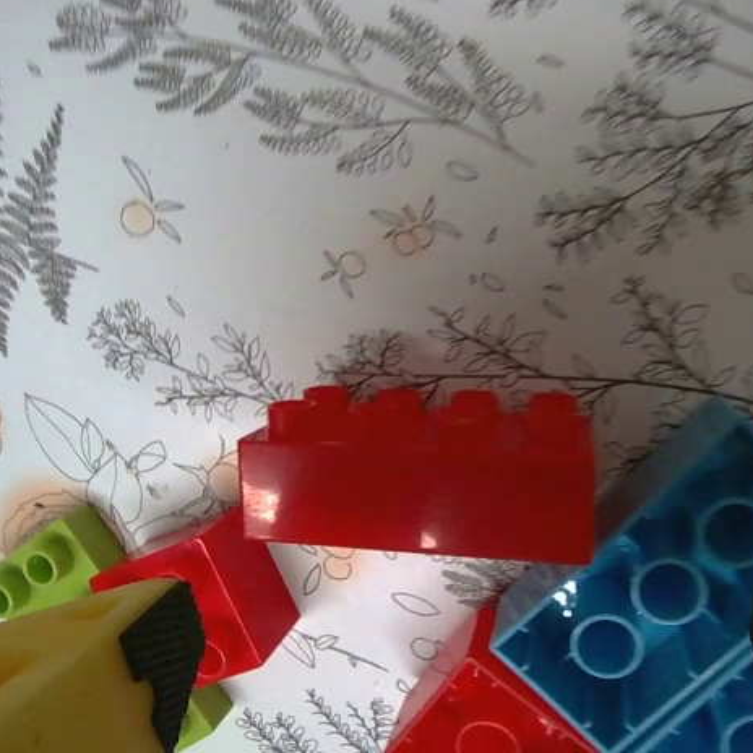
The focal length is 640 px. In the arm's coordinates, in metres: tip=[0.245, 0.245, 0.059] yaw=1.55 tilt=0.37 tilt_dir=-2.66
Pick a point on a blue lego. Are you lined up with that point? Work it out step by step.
Blue lego: at (635, 635)
Spot straight below the gripper: (492, 560)
Gap right in the picture: about 0.025 m
Gap up in the picture: about -0.017 m
Picture right, in the arm's axes = (cos(yaw), sin(yaw)) = (cos(1.55), sin(1.55)) = (0.021, 1.000)
Picture up, in the arm's axes = (-sin(yaw), cos(yaw)) = (-1.000, 0.021)
Move = gap right * picture right + gap up * picture up = 0.025 * (0.021, 1.000) + (-0.017) * (-1.000, 0.021) = (0.018, 0.025) m
New position = tip + move = (0.245, 0.245) + (0.018, 0.025) = (0.263, 0.270) m
Length of the move = sqrt(0.018^2 + 0.025^2) = 0.031 m
Lined up (within 0.02 m)? 0.031 >= 0.02, so no
